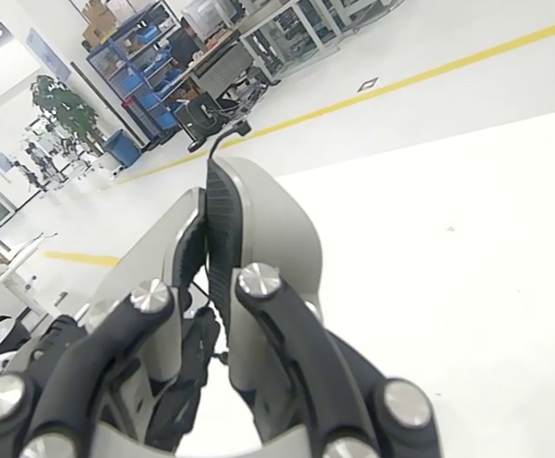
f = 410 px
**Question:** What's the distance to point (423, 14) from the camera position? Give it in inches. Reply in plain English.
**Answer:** Measured from the camera, point (423, 14) is 124.5 inches away.

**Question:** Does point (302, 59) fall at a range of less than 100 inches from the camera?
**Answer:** No.

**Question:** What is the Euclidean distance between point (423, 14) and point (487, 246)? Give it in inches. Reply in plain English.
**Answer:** In the real scene, point (423, 14) and point (487, 246) are separated by 130.8 inches, point to point.

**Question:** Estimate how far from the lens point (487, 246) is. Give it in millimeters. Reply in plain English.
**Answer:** Looking through the camera, point (487, 246) is about 436 millimeters away.

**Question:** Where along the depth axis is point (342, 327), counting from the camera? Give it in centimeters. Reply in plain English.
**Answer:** Relative to the camera, point (342, 327) sits at a depth of 45.7 centimeters.

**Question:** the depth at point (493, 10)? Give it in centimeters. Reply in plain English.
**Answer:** The distance from the camera to point (493, 10) is 256.7 centimeters.

